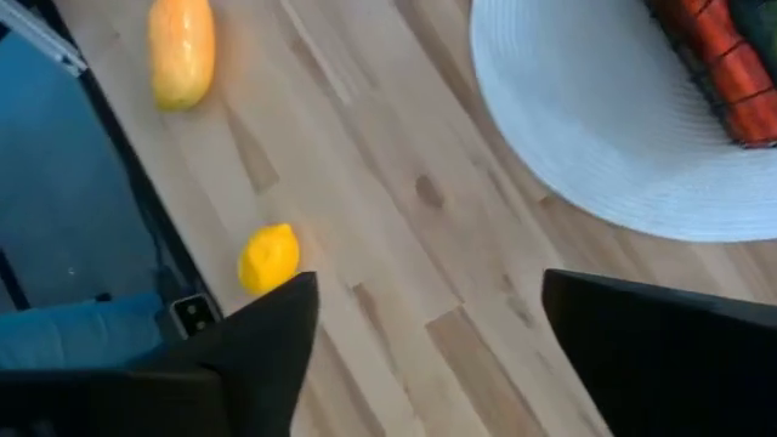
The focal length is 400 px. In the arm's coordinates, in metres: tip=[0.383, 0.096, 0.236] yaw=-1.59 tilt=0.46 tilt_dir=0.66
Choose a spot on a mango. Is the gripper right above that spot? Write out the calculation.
Mango: at (182, 49)
Where the gripper would land: (491, 240)
Offset right in the picture ≈ -0.276 m
Offset up in the picture ≈ 0.175 m
Picture right, in the arm's axes = (cos(yaw), sin(yaw)) = (cos(-1.59), sin(-1.59)) = (-0.019, -1.000)
Picture up, in the arm's axes = (-sin(yaw), cos(yaw)) = (1.000, -0.019)
Move = offset right × picture right + offset up × picture up = -0.276 × (-0.019, -1.000) + 0.175 × (1.000, -0.019) = (0.180, 0.273) m
Target = tip + move = (0.383, 0.096) + (0.180, 0.273) = (0.563, 0.369) m
Length of the move = √(0.180² + 0.273²) = 0.327 m
Lined up (within 0.02 m)? 0.327 ≥ 0.02, so no
